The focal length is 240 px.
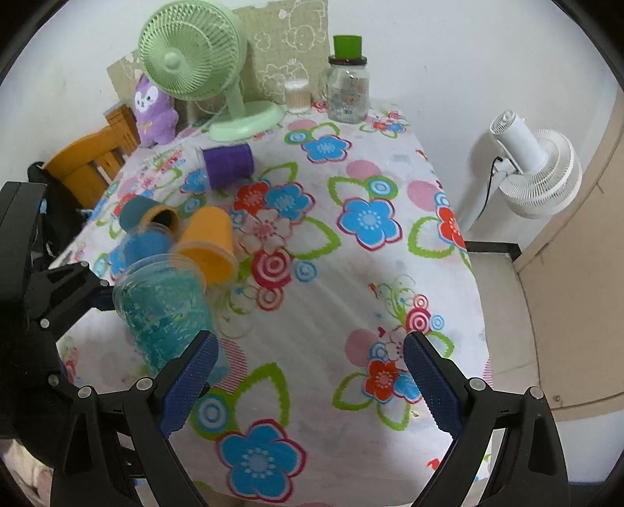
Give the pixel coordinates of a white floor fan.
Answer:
(534, 172)

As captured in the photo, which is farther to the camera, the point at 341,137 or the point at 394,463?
the point at 341,137

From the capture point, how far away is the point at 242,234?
292 millimetres

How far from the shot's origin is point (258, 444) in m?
0.174

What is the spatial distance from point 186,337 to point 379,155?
37.4cm

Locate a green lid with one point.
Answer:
(348, 47)

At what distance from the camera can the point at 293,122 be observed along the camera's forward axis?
0.434m

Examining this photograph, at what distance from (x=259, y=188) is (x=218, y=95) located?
1.237ft

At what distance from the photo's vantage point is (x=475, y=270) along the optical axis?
1021mm

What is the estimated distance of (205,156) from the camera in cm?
28.5

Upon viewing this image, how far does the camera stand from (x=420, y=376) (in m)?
0.091

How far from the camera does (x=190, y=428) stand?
0.181 m

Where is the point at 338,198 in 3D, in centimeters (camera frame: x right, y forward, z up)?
(3.8, 31.0, 9.1)

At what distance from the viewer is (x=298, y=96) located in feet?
1.384

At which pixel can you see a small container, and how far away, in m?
[297, 96], 0.422 m

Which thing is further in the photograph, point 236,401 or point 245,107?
point 245,107

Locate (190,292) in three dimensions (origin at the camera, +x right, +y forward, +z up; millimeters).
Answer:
(-77, 141, -16)

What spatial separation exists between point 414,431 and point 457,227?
252 millimetres

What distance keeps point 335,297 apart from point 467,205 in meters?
0.826

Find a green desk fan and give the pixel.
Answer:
(203, 66)

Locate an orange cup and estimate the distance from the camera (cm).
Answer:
[209, 242], 20.8 cm

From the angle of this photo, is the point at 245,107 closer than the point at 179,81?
No

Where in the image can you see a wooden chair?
(90, 160)
